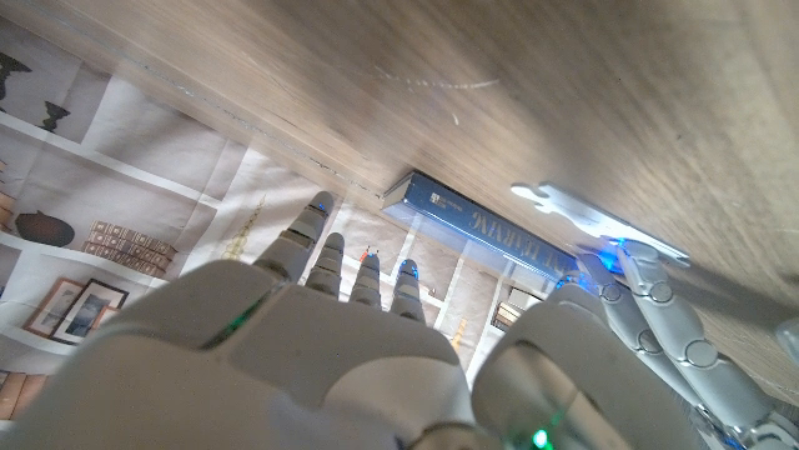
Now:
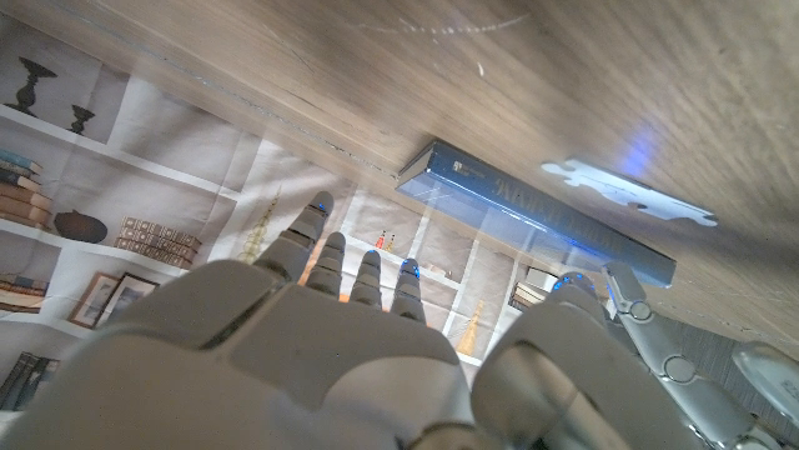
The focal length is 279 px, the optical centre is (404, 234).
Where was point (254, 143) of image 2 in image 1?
[239, 151]
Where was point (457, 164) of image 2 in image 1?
[435, 196]
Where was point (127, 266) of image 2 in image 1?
[94, 273]
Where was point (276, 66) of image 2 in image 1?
[257, 89]
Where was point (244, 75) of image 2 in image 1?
[226, 91]
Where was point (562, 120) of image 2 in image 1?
[535, 172]
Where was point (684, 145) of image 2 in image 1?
[650, 208]
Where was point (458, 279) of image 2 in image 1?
[441, 297]
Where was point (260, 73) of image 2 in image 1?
[242, 92]
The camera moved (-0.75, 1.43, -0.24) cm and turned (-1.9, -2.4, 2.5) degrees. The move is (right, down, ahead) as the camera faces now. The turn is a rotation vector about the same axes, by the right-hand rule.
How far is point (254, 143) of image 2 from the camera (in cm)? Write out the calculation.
In image 1: (239, 151)
Lens distortion: small
With the camera's turn undone = (239, 151) rotated by (1.9, 2.4, -2.5) degrees = (249, 150)
Disparity in y = 150 - 143 = 7 px, too small to triangulate
Estimated depth ≈ 56.7 cm
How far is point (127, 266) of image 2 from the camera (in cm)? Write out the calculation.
In image 1: (94, 273)
Lens distortion: small
With the camera's turn undone = (94, 273) rotated by (1.9, 2.4, -2.5) degrees = (122, 275)
Disparity in y = 275 - 266 = 9 px, too small to triangulate
Estimated depth ≈ 52.3 cm
